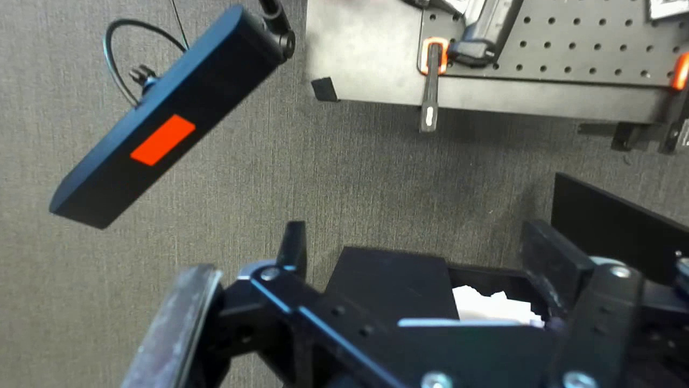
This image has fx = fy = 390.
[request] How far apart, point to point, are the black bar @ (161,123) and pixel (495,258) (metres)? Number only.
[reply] 1.238
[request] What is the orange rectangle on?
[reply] The orange rectangle is on a long black object.
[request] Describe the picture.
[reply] A view from above shows a grey carpeted floor with a metal table holding a perforated plate and clamps, a black object with an orange patch, and black gripper parts in the foreground.
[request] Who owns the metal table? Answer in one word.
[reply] Unknown
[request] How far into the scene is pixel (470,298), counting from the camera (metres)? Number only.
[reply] 1.123
